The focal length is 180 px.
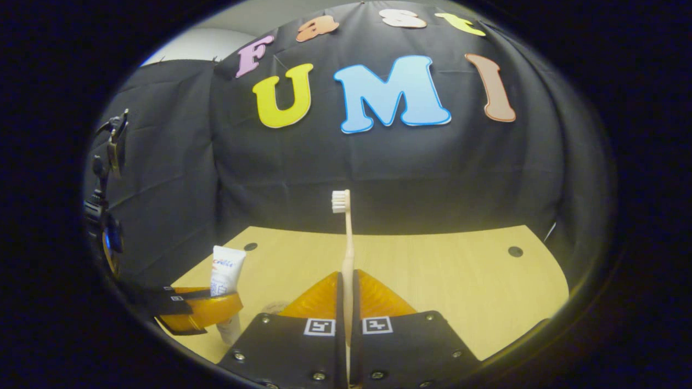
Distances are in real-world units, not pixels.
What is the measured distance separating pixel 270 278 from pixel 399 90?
2.423 ft

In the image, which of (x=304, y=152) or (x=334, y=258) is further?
(x=304, y=152)

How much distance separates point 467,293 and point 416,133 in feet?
1.680

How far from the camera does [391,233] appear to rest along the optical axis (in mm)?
617

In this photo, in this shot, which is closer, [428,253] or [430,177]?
[428,253]

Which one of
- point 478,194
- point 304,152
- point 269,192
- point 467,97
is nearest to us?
point 467,97

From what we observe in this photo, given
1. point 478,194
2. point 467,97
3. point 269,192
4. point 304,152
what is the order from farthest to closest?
point 269,192 > point 304,152 > point 478,194 > point 467,97

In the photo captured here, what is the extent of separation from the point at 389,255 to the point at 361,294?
36.5 centimetres

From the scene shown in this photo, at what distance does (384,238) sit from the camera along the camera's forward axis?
0.516 metres

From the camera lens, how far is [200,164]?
727 mm

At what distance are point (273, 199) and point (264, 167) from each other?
6.72 inches

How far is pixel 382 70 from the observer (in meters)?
0.461

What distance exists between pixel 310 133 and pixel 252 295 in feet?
2.058

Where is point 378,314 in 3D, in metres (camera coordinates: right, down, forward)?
(0.018, 0.074, 0.073)

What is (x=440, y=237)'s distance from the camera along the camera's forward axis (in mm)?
462

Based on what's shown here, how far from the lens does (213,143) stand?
82.2 cm

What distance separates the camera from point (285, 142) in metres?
0.668

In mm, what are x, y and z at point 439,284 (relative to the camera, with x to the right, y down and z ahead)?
(201, 217, 293)

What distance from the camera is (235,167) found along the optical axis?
802 mm

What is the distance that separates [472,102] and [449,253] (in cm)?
52.5

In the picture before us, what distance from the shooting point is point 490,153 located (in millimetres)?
407

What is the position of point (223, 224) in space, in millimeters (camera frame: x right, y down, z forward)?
(-770, 210, 889)

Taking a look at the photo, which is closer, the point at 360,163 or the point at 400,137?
the point at 400,137
